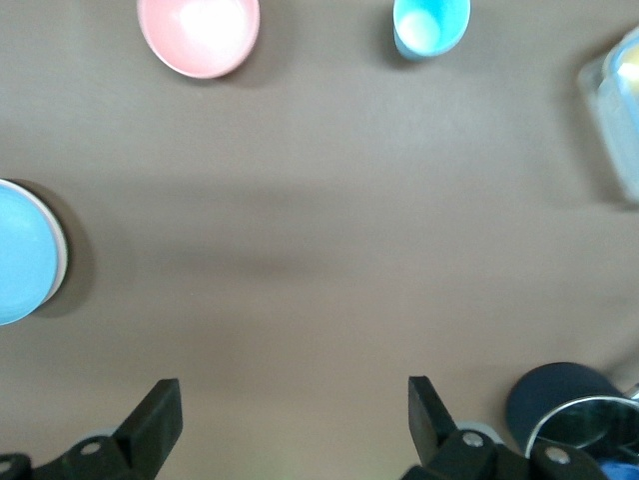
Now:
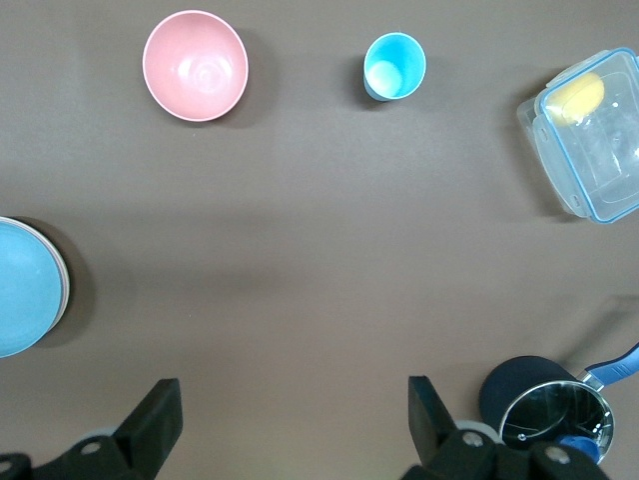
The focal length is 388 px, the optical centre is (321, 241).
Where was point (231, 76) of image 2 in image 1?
[240, 25]
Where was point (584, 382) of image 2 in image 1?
[633, 400]
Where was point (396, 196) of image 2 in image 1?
[425, 172]
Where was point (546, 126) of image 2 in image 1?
[615, 93]
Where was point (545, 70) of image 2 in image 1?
[619, 22]
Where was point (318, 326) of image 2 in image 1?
[328, 314]
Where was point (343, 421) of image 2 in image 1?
[352, 417]
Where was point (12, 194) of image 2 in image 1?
[9, 155]
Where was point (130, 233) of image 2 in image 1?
[130, 202]
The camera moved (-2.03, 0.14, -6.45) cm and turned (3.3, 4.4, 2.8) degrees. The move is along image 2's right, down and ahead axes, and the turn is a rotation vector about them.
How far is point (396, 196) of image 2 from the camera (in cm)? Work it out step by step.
In image 1: (425, 172)
Lens distortion: small
With the camera's turn undone = (425, 172) rotated by (-3.3, -4.4, -2.8) degrees = (390, 192)
Disparity in x = 390 - 396 = -6 px, too small to triangulate
Estimated depth ≈ 58.4 cm
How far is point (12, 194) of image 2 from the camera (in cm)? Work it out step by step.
In image 1: (9, 155)
Lens distortion: small
With the camera's turn undone = (9, 155) rotated by (-3.3, -4.4, -2.8) degrees = (-43, 190)
Disparity in x = -43 - 12 = -55 px
Pixels from centre = -43 - 321 = -364 px
Depth = (focal length * move right - pixels from centre * move ahead) / disparity = (388 * (-2.03) - (-364) * (-6.45)) / (-55) = (-787.64 - 2347.8) / (-55) = -3135.44 / (-55) = 57.0 cm
